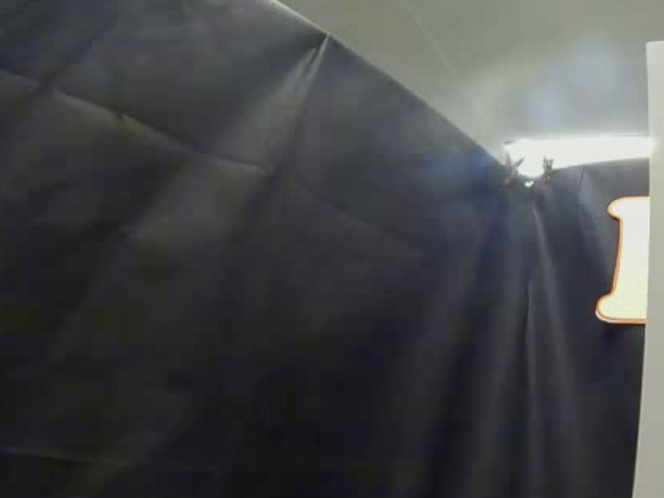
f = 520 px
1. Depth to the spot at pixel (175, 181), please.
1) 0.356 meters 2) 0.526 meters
2
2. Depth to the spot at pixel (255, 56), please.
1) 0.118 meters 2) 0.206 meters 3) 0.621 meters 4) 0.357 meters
3
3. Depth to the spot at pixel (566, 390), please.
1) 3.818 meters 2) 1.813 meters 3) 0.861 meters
3
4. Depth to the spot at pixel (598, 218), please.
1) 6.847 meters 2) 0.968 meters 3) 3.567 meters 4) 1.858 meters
2
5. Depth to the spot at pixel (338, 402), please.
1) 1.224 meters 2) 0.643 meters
2
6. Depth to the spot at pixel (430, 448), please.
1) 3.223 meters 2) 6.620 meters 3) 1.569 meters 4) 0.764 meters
4
